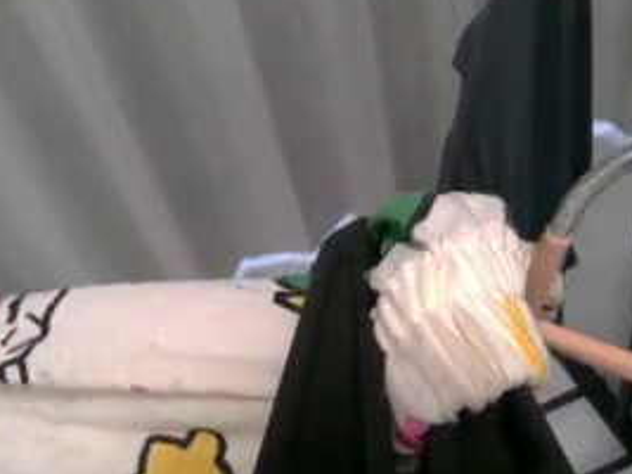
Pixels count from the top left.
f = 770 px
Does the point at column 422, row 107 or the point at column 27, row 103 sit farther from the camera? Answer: The farther one is the point at column 422, row 107.
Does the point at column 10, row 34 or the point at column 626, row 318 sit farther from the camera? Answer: The farther one is the point at column 626, row 318.
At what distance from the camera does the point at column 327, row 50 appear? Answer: I'd say 1.31 m.
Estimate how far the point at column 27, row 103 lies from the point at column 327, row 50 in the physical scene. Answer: roughly 0.50 m
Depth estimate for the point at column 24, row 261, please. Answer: 1.42 m from the camera.
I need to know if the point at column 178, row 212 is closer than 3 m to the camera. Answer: Yes
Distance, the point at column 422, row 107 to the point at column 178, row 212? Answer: I'd say 0.50 m.
